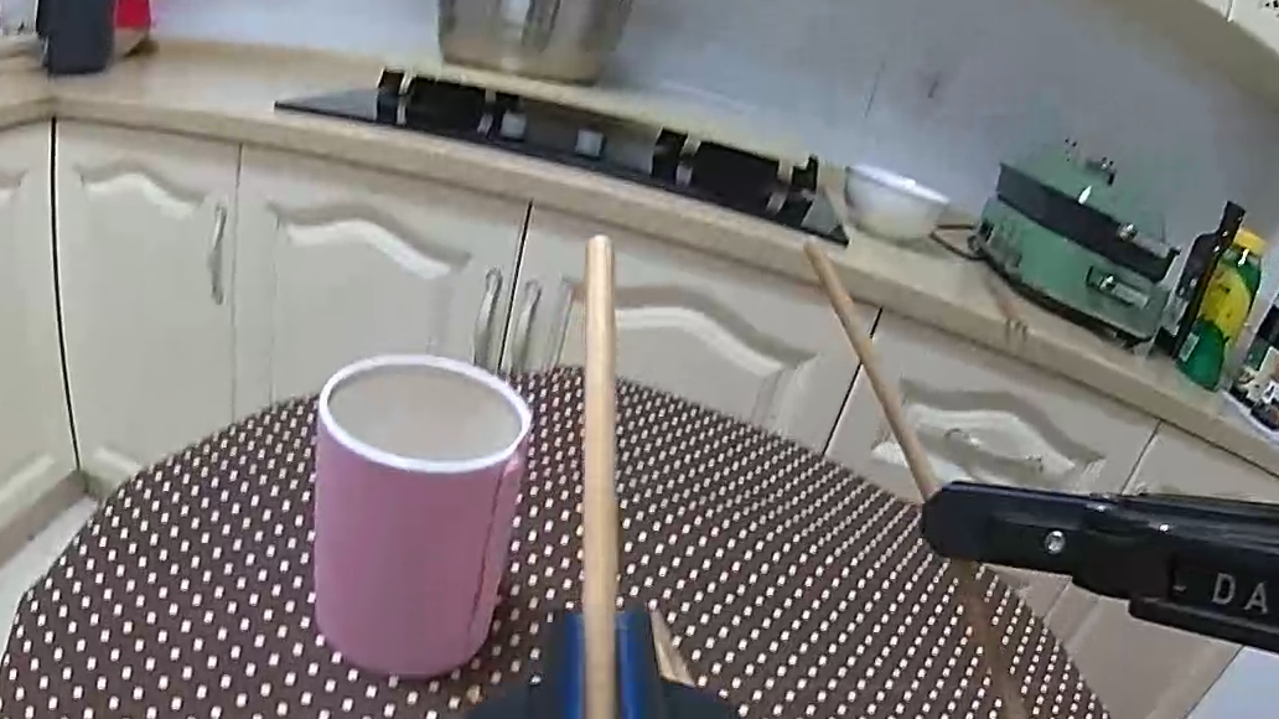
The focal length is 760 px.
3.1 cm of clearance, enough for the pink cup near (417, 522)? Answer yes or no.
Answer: no
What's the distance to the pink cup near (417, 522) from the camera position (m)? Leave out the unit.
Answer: 0.262
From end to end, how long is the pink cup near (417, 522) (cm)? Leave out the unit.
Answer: 13.4
